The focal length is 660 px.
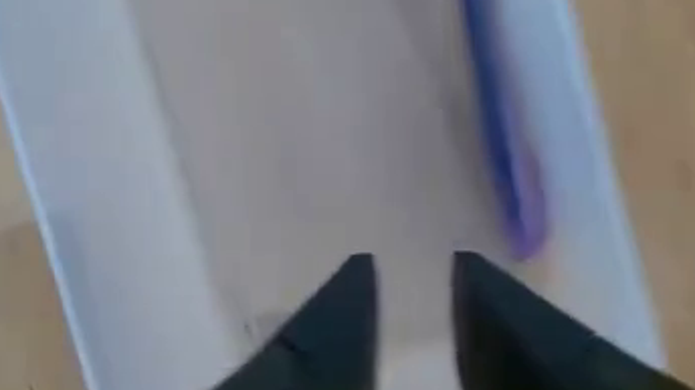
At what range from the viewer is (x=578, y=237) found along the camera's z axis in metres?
0.200

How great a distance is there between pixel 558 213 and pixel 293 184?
0.082 meters

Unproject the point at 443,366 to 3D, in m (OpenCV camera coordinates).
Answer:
(0.031, 0.054, 0.211)

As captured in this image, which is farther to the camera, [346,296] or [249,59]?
[249,59]

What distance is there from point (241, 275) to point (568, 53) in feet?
0.405

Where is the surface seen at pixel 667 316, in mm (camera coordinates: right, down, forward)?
(97, 37, 199)

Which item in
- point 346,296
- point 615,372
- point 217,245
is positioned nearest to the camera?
point 615,372

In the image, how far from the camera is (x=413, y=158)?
0.202 metres

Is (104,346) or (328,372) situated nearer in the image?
(328,372)

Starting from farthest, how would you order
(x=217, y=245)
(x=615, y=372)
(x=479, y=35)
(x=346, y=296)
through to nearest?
1. (x=217, y=245)
2. (x=479, y=35)
3. (x=346, y=296)
4. (x=615, y=372)

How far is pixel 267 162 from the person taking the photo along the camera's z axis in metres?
0.209

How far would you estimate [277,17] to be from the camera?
20.3cm

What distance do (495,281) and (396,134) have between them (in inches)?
4.51

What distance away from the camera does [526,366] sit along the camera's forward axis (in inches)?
2.75

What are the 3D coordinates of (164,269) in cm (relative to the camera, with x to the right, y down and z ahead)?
(-6.0, 2.4, 21.7)

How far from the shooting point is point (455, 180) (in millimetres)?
201

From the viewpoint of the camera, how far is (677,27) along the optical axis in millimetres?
188

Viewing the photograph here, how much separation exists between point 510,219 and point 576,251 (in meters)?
0.023

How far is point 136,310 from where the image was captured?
0.725 ft

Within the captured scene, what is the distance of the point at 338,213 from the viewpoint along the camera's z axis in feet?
0.682

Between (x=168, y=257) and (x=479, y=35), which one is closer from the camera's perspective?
(x=479, y=35)

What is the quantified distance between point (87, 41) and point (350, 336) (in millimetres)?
173

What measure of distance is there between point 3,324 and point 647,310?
21.4 cm
